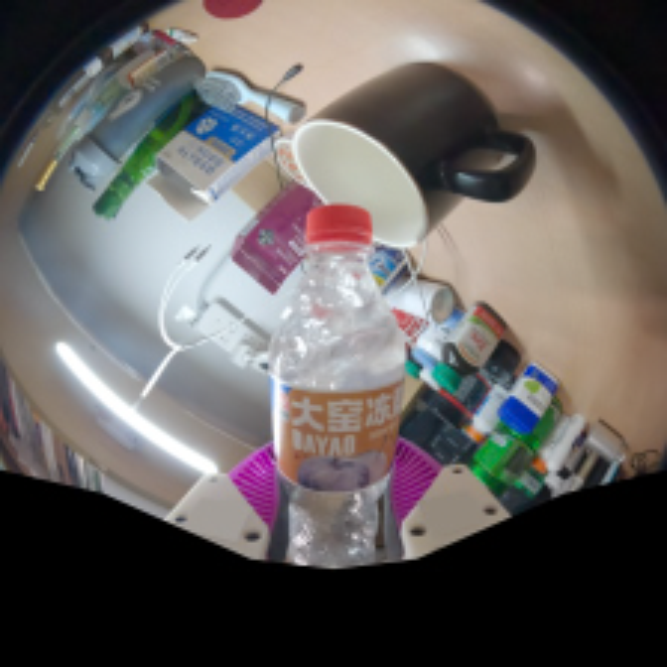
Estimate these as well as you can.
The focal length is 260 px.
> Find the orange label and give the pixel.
[343, 421]
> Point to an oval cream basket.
Oval cream basket not visible.
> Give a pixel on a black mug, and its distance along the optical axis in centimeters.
[418, 135], 8 cm
